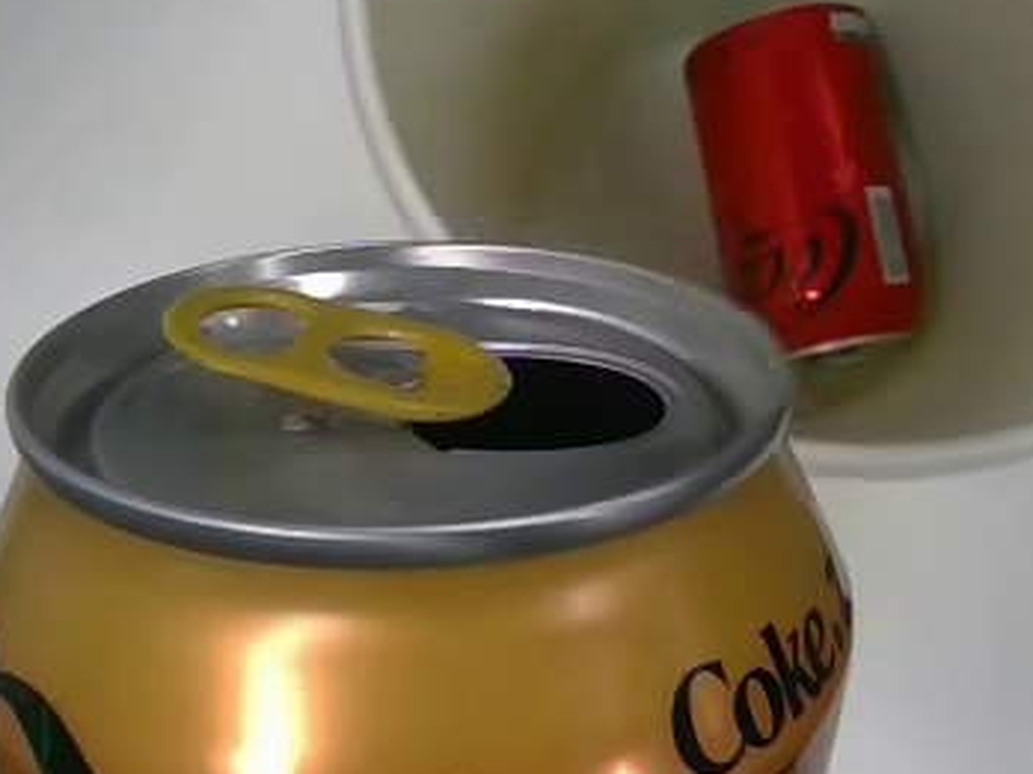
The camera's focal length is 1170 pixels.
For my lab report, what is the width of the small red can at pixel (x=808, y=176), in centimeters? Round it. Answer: Side to side, the width of the small red can at pixel (x=808, y=176) is about 6 cm.
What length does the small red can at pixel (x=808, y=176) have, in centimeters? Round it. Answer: The span of the small red can at pixel (x=808, y=176) along its longest direction is 12 cm.
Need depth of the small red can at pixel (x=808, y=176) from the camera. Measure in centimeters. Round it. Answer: The camera sees the small red can at pixel (x=808, y=176) at a depth of 39 cm.
